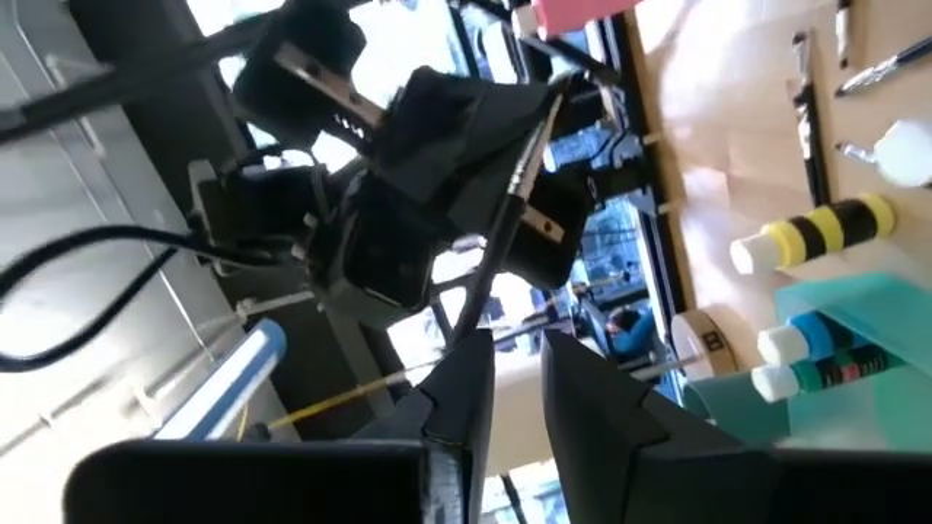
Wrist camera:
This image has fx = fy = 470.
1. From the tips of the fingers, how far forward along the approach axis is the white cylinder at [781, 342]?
Something like 198 mm.
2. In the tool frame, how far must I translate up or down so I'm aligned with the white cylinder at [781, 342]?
It's 109 mm down in the gripper's frame.
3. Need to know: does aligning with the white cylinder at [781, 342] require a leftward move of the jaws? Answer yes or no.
no
